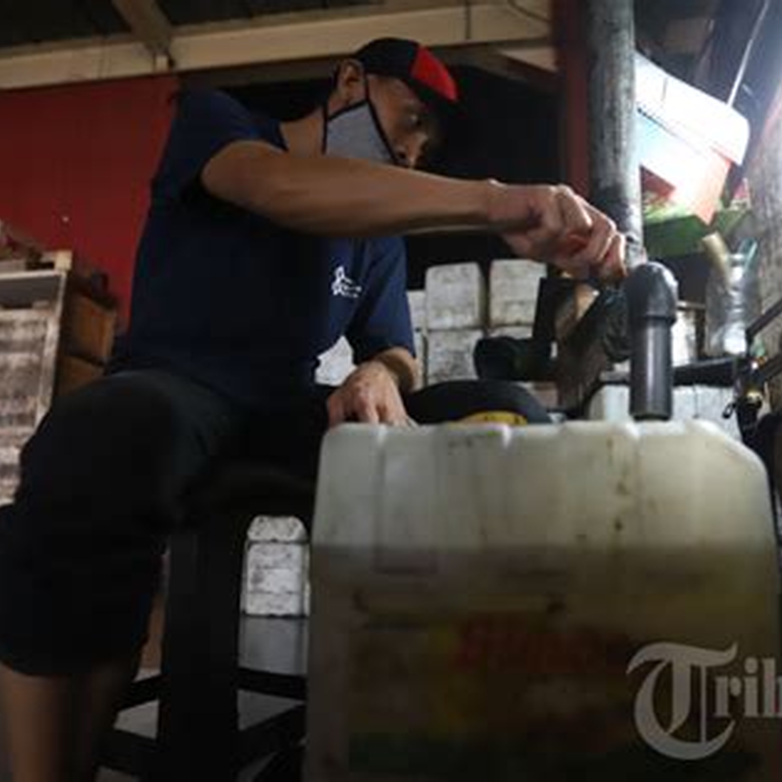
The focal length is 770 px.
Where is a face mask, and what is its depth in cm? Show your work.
Position in the image: (357, 134)
Endpoints: (325, 117), (397, 159)
Apparent span = √((397 - 325)² + (159 - 117)²) = 83 px
Real span ≈ 11.1 cm
Depth = focal length × real span / apparent span = 770 × 11.1 / 83 = 103.0 cm
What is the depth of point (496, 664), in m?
0.596
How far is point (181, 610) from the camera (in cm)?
72.0
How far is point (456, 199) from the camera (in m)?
0.718
